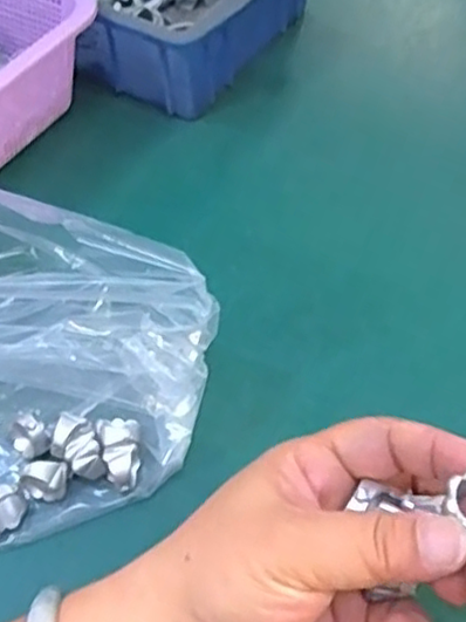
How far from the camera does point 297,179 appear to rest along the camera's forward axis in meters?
0.47

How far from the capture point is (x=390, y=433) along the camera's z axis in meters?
0.26

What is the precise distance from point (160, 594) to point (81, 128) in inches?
14.07

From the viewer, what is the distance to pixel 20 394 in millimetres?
380

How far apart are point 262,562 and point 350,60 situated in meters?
0.41

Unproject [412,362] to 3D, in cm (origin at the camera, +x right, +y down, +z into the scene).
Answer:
(9.3, 2.6, 38.9)

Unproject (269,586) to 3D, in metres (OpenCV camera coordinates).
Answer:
(0.011, 0.082, 0.225)

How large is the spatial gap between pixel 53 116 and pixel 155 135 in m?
0.07

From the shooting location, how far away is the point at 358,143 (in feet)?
1.61

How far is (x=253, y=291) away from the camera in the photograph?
0.42m

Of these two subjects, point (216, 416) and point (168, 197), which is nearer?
point (216, 416)

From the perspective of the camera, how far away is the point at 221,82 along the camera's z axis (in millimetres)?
520

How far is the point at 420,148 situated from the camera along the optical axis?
48.0 cm

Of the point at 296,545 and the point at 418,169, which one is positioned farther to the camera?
the point at 418,169

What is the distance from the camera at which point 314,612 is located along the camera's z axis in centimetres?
23.3

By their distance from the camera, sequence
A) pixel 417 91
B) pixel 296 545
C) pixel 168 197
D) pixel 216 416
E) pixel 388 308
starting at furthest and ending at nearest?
pixel 417 91 → pixel 168 197 → pixel 388 308 → pixel 216 416 → pixel 296 545

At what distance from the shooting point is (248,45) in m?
0.53

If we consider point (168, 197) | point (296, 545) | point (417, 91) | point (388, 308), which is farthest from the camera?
point (417, 91)

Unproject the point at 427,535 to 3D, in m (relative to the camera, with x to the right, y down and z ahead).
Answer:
(0.058, 0.067, 0.225)

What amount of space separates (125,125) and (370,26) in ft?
0.68

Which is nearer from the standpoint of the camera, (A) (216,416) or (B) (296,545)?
(B) (296,545)

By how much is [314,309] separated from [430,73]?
0.731 ft

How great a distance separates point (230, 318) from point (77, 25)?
207mm
